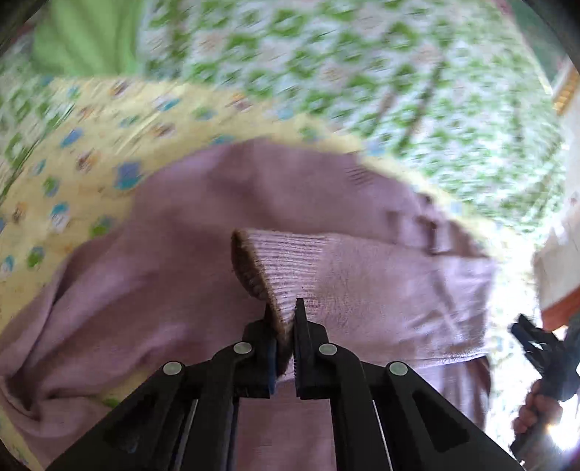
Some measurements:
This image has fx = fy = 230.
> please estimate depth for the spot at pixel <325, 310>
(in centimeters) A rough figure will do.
~19 cm
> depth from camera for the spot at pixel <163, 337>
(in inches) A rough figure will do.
~5 in
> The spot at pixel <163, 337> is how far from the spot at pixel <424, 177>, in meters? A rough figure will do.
~0.42 m
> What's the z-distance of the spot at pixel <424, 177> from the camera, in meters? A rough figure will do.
~0.34 m
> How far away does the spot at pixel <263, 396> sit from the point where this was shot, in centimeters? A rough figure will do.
~6 cm
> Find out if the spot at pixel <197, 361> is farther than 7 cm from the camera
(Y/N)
Y
